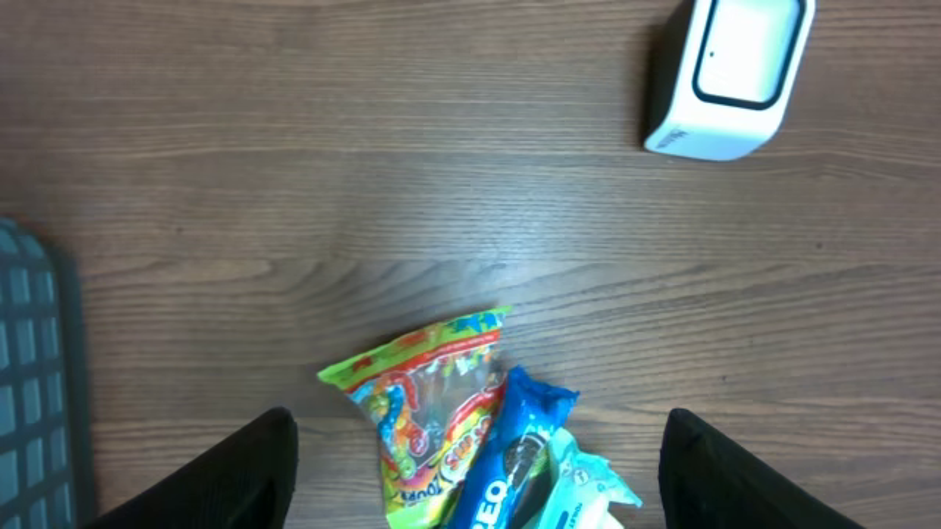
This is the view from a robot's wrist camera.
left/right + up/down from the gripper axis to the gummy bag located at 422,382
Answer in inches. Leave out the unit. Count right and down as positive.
(-1.3, 5.7)
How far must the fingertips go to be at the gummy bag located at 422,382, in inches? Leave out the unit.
9.5
